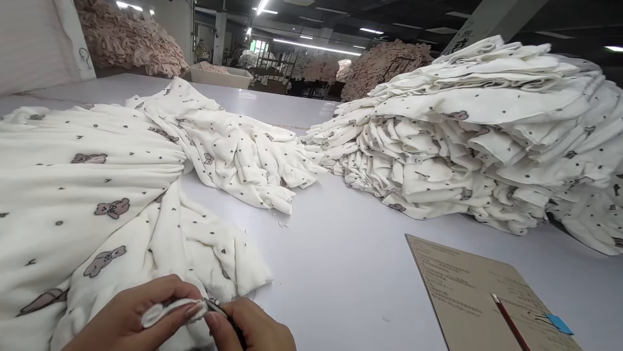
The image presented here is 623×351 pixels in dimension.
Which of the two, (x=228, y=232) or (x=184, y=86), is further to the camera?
(x=184, y=86)

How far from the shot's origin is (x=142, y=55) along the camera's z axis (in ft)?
6.065

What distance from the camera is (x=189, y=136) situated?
0.494 m

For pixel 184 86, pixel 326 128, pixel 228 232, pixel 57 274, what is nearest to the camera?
pixel 57 274

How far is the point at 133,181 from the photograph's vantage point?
296mm

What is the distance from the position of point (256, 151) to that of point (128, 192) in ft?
1.232

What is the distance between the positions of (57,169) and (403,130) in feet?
2.540

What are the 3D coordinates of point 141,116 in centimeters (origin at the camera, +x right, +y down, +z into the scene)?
(-40.9, -19.1, 38.3)

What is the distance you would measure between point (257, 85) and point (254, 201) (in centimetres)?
602.9

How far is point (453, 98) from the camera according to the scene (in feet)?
1.878

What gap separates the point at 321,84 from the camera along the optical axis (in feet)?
18.541

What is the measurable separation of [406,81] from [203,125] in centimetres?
64.0

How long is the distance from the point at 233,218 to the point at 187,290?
0.289 m

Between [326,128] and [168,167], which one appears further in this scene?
[326,128]

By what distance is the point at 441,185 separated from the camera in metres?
0.684

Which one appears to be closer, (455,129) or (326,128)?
(455,129)

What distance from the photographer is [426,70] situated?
688mm

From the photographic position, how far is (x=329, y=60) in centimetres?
528.7

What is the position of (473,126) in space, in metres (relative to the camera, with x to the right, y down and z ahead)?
(0.369, -0.161, 0.597)

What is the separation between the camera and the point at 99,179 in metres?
0.241

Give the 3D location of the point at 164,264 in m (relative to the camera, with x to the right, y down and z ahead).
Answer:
(-0.183, 0.152, 0.229)

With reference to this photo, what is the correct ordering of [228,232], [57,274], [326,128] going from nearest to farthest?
[57,274] < [228,232] < [326,128]

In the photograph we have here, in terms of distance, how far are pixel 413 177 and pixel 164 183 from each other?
657mm
